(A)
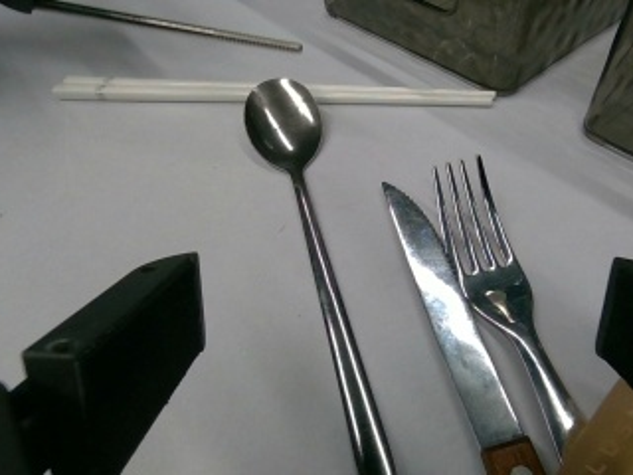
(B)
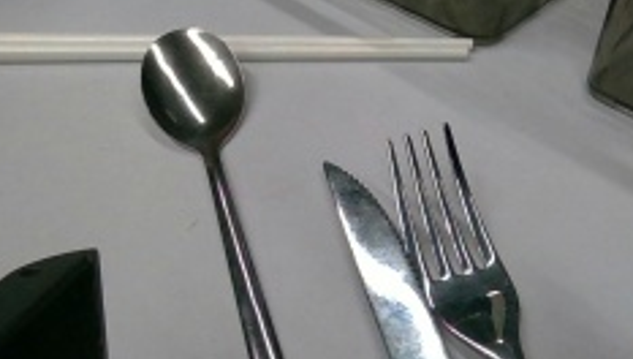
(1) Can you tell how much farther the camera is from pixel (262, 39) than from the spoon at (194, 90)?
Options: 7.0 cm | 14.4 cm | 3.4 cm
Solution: 3.4 cm
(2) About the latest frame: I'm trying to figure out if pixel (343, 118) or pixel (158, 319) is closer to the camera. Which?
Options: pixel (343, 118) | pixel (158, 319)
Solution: pixel (158, 319)
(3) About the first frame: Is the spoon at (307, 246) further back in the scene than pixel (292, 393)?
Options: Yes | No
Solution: Yes
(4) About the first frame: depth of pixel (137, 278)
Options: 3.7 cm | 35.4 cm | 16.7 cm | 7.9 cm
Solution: 7.9 cm
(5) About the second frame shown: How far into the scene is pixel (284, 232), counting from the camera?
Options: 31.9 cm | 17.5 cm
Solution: 17.5 cm
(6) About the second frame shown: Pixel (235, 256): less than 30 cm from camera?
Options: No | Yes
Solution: Yes
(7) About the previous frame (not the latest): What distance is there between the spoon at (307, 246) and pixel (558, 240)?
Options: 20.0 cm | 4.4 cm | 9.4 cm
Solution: 9.4 cm
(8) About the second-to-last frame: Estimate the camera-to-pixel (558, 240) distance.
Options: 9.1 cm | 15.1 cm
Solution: 15.1 cm
